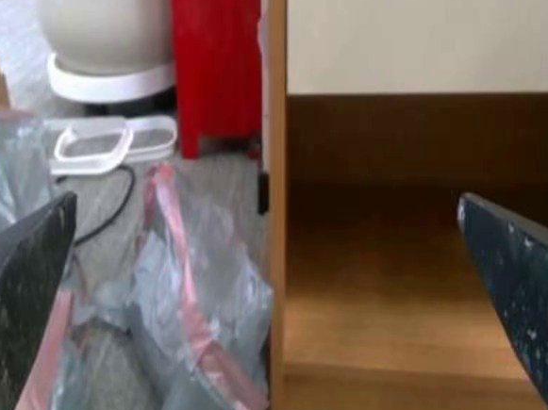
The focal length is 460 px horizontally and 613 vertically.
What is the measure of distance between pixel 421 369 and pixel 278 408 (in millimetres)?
141

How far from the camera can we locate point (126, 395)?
0.501m

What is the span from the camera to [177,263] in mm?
437

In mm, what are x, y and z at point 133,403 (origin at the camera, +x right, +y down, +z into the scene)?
(-156, 165, 494)

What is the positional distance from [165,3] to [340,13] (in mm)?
711

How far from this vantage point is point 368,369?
450mm

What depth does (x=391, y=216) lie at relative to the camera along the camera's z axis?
0.634 meters

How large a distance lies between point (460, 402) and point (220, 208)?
283mm

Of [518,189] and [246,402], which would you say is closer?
[246,402]

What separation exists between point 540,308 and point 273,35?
0.264m

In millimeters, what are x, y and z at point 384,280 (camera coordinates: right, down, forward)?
(123, 64, 539)

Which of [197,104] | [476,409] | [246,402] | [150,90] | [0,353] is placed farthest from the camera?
[150,90]

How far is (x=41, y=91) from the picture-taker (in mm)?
1177

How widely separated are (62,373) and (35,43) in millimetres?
1443

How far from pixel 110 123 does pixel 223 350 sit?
0.687m

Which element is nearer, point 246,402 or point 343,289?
point 246,402

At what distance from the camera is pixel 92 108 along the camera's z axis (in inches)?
40.52

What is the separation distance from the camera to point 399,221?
626mm

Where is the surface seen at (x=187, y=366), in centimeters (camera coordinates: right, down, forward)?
(-7.6, 10.5, 39.4)

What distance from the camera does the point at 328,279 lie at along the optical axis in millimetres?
539

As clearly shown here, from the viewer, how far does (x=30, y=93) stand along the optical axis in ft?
3.879

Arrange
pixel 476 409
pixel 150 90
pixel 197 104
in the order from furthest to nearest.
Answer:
pixel 150 90 → pixel 197 104 → pixel 476 409

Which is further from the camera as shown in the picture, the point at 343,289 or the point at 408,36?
the point at 343,289
